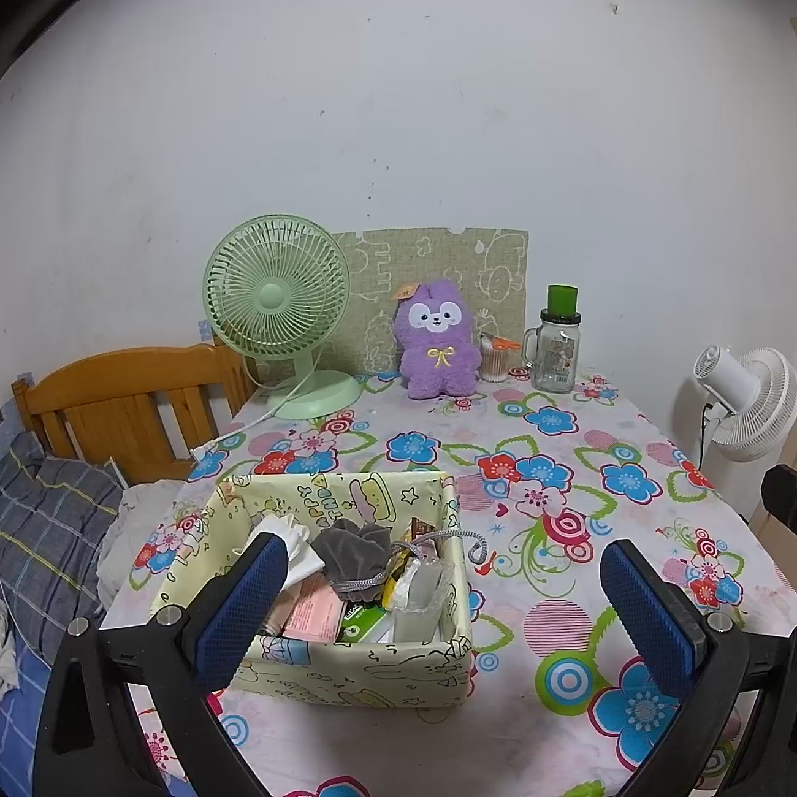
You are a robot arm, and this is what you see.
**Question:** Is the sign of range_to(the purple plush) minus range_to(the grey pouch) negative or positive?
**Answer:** positive

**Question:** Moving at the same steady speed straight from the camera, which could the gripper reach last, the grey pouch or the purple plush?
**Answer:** the purple plush

